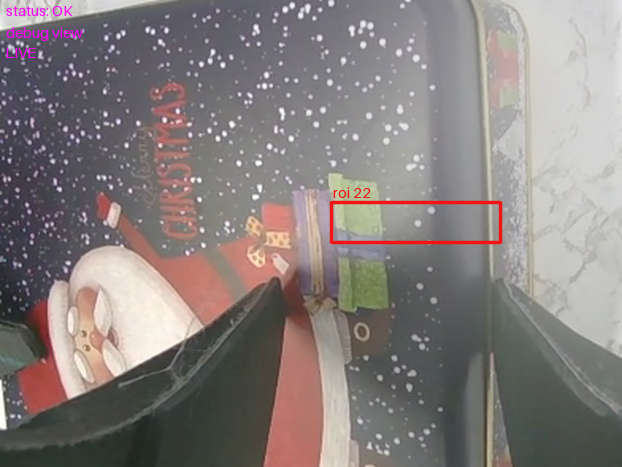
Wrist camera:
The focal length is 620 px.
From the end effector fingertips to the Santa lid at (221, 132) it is 56 millimeters.
